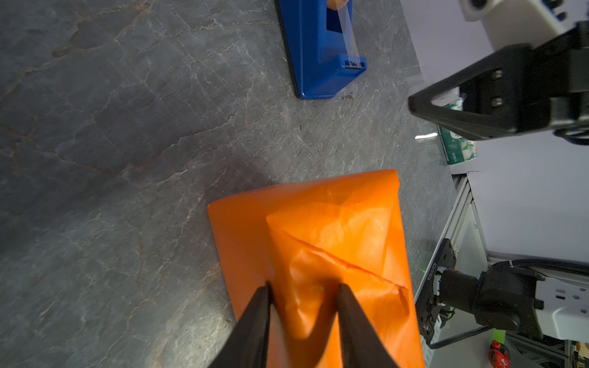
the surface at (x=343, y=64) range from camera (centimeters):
20.0
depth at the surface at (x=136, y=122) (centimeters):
15.9
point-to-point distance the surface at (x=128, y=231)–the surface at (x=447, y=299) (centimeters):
50.5
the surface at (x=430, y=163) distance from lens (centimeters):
45.0
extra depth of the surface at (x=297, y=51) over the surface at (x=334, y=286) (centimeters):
14.2
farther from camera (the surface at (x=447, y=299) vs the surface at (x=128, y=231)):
surface at (x=447, y=299)
